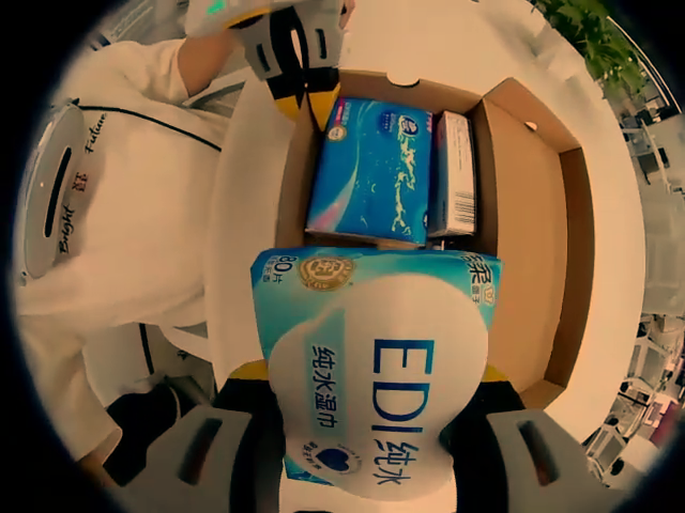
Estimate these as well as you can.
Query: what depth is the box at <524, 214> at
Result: 6.1 in, roughly.
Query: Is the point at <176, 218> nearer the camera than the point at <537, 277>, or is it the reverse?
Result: That's the point at <537, 277>.
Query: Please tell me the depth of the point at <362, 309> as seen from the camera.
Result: The point at <362, 309> sits about 2.6 in away.
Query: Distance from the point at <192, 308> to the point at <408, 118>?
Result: It's about 13.9 in.
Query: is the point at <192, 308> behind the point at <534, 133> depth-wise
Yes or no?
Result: Yes
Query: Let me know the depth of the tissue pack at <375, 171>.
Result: That's 6.8 in.
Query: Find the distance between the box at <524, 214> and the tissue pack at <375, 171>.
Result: Estimated: 5.3 in.
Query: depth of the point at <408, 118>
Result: The point at <408, 118> sits about 6.9 in away.
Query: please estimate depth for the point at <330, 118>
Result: About 6.8 in from the camera.
